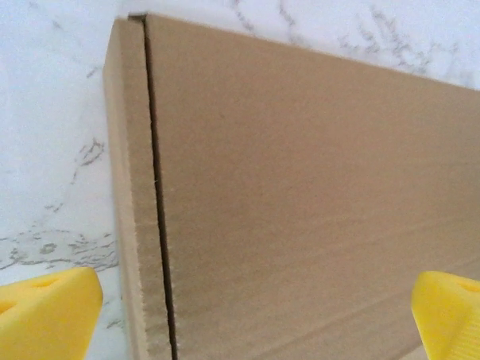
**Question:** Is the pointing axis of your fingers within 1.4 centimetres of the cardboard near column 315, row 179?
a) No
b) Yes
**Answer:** a) No

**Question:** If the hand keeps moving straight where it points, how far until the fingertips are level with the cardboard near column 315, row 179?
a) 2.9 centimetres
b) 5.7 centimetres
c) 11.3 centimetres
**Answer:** b) 5.7 centimetres

